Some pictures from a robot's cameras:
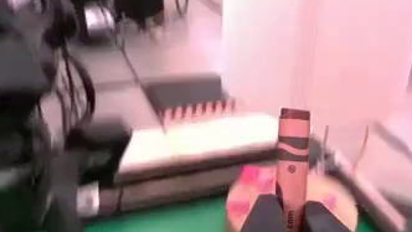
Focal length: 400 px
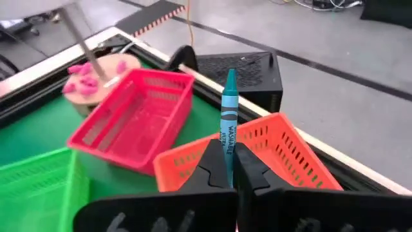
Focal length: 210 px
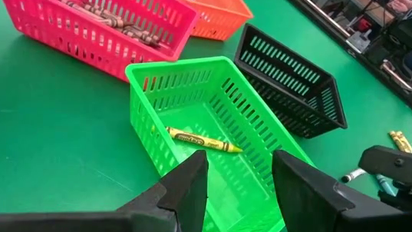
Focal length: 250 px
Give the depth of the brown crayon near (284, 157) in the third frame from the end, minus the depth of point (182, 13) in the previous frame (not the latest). -246.1 centimeters
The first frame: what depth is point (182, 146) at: 55.6 centimeters
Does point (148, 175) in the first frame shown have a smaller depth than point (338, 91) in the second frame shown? Yes
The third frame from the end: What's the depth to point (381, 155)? 201.2 centimeters
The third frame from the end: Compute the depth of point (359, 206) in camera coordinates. 44.3 centimeters
